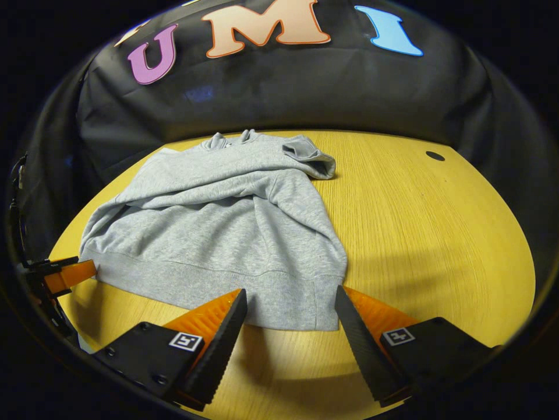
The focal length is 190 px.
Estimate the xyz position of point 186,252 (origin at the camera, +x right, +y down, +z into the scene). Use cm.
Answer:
(-10.5, 5.3, 18.8)

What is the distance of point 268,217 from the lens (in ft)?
0.719

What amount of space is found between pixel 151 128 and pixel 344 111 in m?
0.702

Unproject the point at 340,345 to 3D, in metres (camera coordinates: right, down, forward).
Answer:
(0.047, 0.120, 0.104)

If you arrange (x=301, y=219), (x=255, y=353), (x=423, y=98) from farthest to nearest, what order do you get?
1. (x=423, y=98)
2. (x=301, y=219)
3. (x=255, y=353)

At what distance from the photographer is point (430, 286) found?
12.6 centimetres

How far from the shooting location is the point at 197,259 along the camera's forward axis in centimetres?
18.1

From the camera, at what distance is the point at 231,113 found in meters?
0.511

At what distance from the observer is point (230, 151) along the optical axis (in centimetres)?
35.4

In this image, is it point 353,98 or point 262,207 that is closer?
point 262,207

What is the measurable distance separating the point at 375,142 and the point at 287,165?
30.2 cm

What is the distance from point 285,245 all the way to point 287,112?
0.478 metres

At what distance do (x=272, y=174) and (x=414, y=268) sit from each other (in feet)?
0.728

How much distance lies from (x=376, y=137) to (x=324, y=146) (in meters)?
0.188

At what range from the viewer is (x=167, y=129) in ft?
1.824

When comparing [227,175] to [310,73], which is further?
[310,73]

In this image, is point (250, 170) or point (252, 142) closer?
point (250, 170)

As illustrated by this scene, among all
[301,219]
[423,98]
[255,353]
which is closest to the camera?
[255,353]

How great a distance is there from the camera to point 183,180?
0.267m

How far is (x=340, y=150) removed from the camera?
1.222ft

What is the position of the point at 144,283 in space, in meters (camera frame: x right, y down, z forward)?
(-0.158, 0.093, 0.158)

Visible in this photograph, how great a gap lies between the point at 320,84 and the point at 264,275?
54.5 cm

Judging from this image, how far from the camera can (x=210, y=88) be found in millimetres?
442
